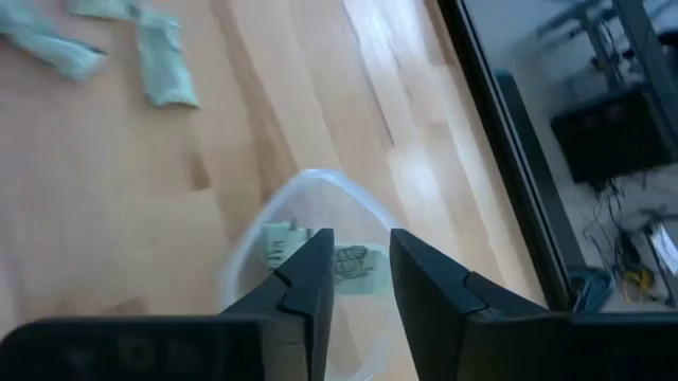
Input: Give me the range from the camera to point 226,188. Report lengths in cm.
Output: 19.3
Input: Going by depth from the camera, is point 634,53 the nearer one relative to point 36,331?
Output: no
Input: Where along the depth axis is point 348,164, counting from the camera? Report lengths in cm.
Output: 24.3
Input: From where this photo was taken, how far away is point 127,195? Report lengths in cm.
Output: 16.7
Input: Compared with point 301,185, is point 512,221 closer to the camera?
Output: no
